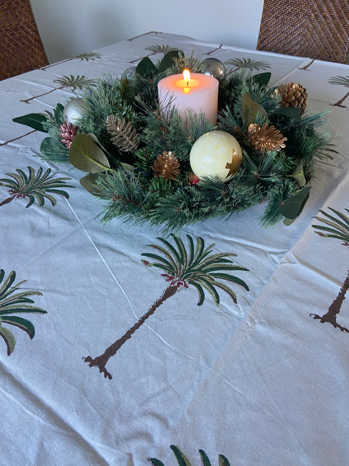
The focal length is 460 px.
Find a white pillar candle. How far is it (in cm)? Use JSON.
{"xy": [190, 93], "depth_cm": 58.8}
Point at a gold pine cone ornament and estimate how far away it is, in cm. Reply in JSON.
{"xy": [266, 138], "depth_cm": 54.5}
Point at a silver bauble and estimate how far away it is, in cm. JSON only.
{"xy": [74, 110], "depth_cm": 64.4}
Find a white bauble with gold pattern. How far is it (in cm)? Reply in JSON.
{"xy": [216, 155], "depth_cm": 52.2}
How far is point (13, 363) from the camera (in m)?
0.443
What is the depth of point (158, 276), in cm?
51.7
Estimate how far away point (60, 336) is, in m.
0.460
